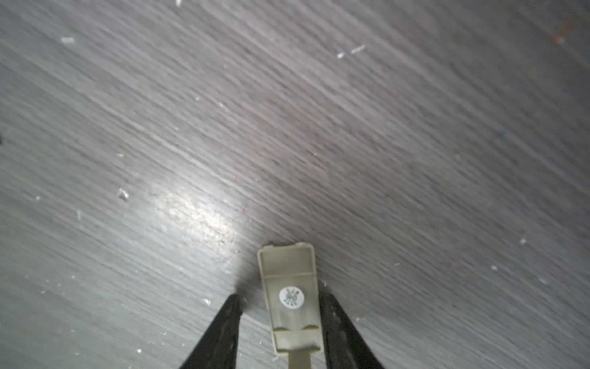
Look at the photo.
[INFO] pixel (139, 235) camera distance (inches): 3.6
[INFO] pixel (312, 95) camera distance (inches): 2.9
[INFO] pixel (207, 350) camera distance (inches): 2.5
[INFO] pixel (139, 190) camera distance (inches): 3.4
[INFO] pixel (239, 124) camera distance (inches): 3.0
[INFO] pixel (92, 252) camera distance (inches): 3.7
